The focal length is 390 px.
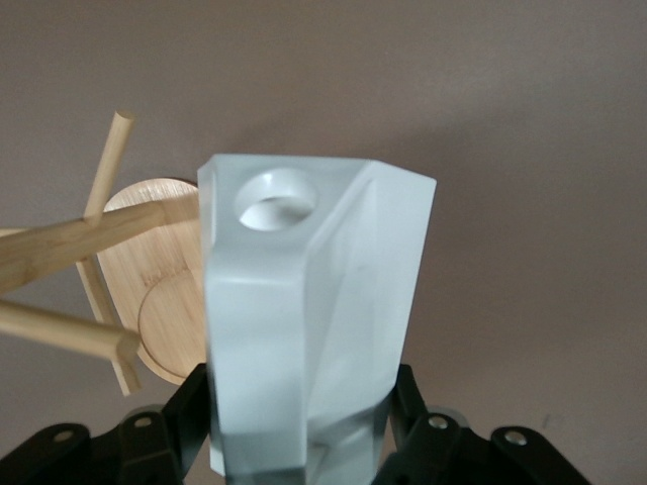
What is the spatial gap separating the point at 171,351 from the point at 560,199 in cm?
43.8

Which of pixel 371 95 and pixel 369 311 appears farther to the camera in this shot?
pixel 371 95

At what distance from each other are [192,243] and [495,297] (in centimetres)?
32.6

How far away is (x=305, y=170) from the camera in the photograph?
0.342 ft

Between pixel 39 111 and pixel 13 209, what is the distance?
95 millimetres

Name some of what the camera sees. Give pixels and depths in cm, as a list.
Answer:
- cup (307, 323): 8.9 cm

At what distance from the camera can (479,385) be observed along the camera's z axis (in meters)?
0.450

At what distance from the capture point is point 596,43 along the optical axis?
38.7cm

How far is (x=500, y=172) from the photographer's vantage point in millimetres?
404

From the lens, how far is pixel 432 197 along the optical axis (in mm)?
132

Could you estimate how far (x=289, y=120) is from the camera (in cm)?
37.4

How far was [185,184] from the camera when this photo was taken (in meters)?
0.366

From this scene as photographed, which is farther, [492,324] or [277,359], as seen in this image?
[492,324]

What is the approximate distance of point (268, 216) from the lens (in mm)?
100

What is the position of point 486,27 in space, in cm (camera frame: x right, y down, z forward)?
(15.4, -21.1, 37.4)

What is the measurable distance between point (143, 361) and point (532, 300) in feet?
1.400

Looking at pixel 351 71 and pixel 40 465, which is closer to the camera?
pixel 40 465

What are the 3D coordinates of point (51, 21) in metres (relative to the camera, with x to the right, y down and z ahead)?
(-0.240, -0.196, 0.339)
